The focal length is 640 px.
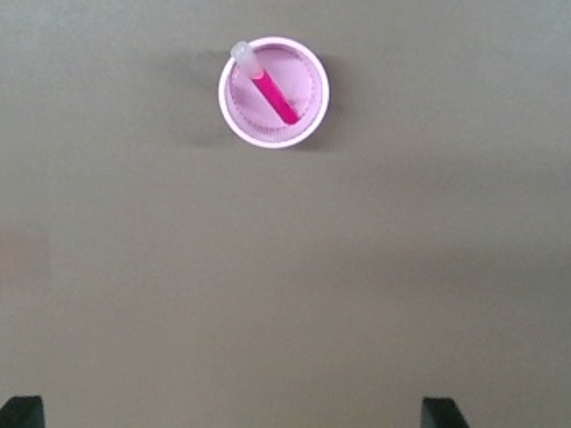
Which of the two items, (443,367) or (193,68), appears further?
(443,367)

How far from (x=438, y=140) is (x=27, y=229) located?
0.420 metres

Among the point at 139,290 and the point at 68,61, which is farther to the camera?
the point at 139,290

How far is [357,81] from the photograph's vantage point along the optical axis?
0.615 m

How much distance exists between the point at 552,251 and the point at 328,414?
0.955 ft

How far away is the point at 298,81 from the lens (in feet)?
1.994

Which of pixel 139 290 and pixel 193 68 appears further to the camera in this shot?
pixel 139 290

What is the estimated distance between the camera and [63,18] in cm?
59.2

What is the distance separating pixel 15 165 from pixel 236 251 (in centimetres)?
23.4

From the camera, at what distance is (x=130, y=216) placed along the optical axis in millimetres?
638

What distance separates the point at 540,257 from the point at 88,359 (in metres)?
0.483

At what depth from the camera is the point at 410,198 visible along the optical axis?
642 millimetres

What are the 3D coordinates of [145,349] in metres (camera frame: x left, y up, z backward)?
(0.147, -0.142, -0.671)

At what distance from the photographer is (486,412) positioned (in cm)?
69.9

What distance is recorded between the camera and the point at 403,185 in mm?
639

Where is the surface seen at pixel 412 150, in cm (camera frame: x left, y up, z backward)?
(-12.5, 6.3, -63.1)

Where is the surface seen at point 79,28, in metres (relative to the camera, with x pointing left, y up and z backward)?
(0.195, 0.175, -0.595)

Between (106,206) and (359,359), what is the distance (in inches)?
12.10

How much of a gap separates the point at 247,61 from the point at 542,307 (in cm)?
40.6

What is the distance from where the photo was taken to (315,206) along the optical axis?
2.104ft

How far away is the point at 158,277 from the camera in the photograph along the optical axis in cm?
65.3
